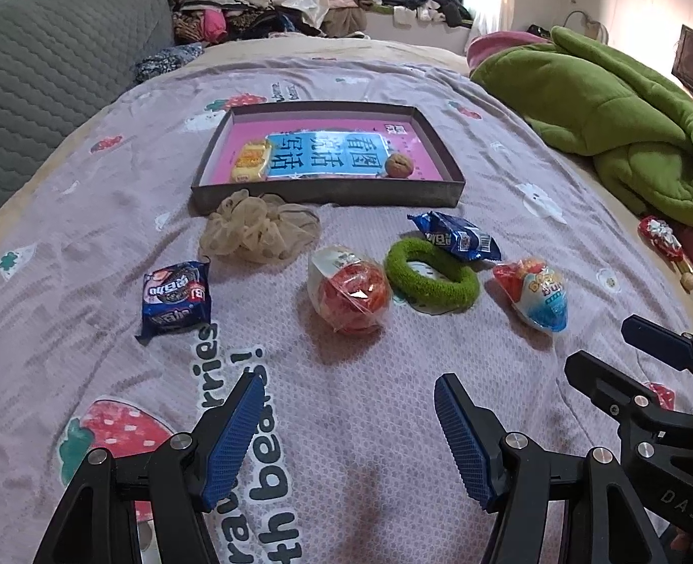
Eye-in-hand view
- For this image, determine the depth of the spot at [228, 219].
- 10.0 inches, roughly.
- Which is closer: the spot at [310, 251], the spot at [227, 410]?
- The nearer one is the spot at [227, 410].
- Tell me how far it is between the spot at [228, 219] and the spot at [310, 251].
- About 3.1 inches.
